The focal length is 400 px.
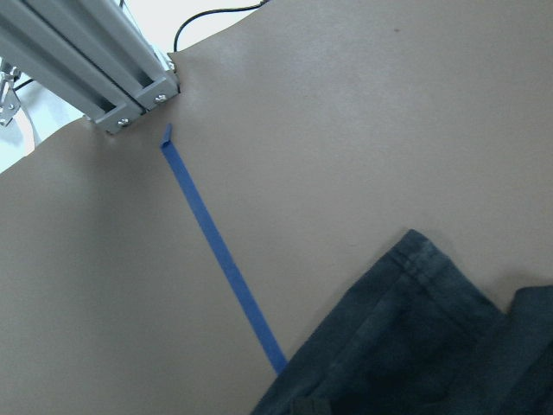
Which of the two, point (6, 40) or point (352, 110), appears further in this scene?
point (352, 110)

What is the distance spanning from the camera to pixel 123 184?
29.5cm

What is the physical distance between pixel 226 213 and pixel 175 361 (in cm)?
10.2

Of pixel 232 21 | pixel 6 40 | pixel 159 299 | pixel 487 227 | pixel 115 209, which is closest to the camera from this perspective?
pixel 6 40

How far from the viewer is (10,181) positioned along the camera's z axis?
1.027 ft

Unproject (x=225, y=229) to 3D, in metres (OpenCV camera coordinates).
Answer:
(-0.036, 0.016, 0.274)

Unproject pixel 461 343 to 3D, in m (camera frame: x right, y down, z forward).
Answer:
(0.105, 0.079, 0.228)

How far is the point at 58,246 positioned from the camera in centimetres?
29.3

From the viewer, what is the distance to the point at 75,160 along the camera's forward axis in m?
0.307

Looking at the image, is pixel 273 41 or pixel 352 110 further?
pixel 273 41

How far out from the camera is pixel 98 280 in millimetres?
282

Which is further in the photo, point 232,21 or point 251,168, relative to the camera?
point 232,21

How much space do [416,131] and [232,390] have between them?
203mm

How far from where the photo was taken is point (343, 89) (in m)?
0.281

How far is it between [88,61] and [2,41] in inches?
1.78

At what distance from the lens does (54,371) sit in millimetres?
273

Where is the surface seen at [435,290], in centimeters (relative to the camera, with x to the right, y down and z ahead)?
(9.3, 5.0, 23.5)

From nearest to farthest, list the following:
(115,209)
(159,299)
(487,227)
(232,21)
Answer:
(487,227) < (159,299) < (115,209) < (232,21)

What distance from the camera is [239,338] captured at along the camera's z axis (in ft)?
0.830

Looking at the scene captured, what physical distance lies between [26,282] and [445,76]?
1.085 feet

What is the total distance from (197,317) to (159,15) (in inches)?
9.40

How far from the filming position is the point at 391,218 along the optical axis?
0.254 metres

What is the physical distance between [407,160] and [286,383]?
0.159 m
